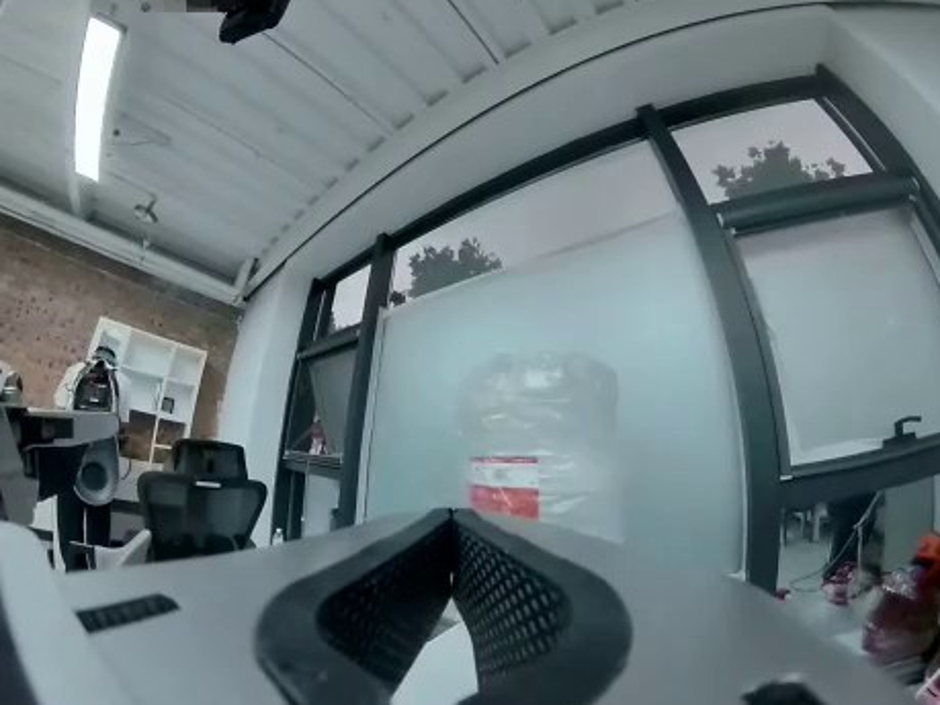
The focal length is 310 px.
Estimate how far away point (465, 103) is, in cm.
124.7
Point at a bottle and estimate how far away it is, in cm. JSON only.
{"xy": [539, 433], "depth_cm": 40.8}
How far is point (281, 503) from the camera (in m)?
1.972
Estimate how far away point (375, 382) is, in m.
1.704
